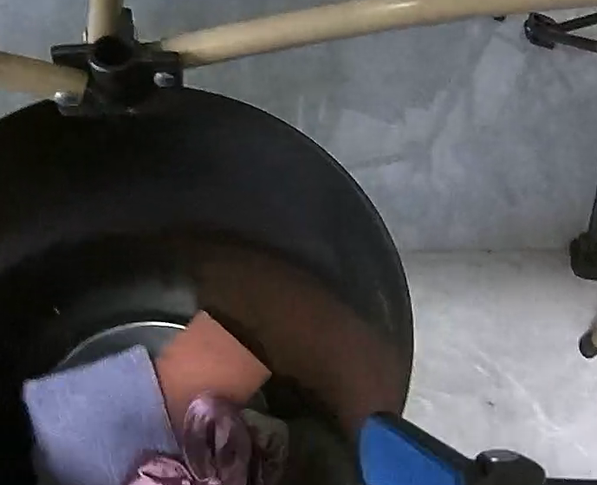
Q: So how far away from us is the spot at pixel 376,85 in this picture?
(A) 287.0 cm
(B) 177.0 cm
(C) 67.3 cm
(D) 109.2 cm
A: C
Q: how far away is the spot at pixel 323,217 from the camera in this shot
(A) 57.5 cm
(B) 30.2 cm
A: B
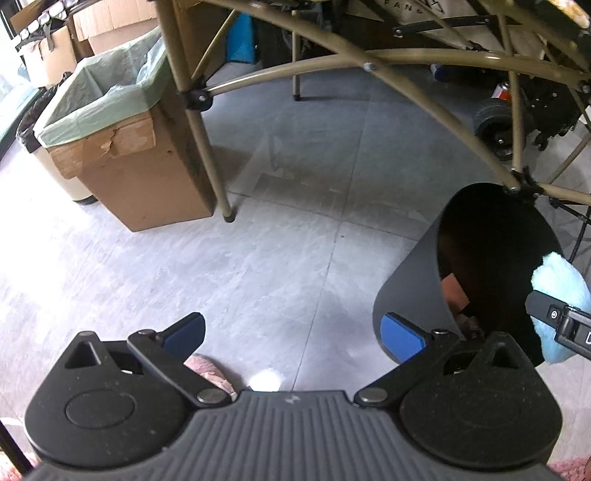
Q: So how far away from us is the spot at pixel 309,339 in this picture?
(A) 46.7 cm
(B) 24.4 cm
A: A
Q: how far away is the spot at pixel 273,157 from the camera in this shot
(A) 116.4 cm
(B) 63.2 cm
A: B
